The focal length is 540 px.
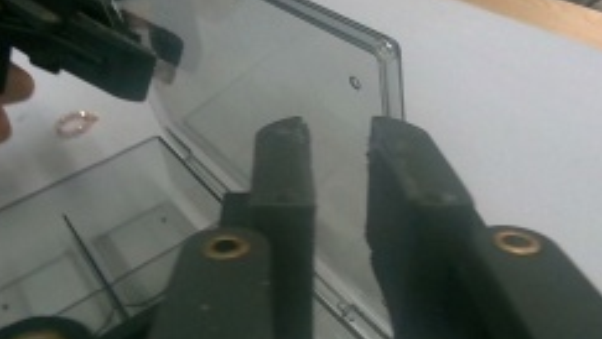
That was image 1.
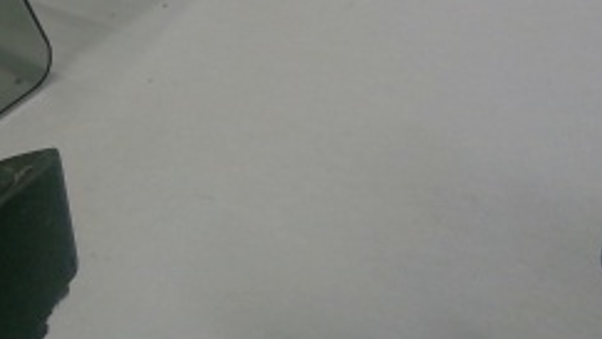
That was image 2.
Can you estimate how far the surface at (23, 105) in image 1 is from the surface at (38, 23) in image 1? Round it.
8 in.
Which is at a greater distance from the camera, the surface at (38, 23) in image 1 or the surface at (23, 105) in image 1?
The surface at (23, 105) in image 1.
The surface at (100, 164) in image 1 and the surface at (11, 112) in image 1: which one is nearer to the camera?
The surface at (100, 164) in image 1.
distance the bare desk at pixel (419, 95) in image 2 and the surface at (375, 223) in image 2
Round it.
2 in.
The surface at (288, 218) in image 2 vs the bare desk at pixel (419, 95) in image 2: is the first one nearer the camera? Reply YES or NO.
YES.
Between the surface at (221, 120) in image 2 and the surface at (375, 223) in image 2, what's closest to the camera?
The surface at (375, 223) in image 2.
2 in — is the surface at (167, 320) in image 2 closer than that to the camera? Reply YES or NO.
NO.
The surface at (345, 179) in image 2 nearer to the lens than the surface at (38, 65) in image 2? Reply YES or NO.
YES.
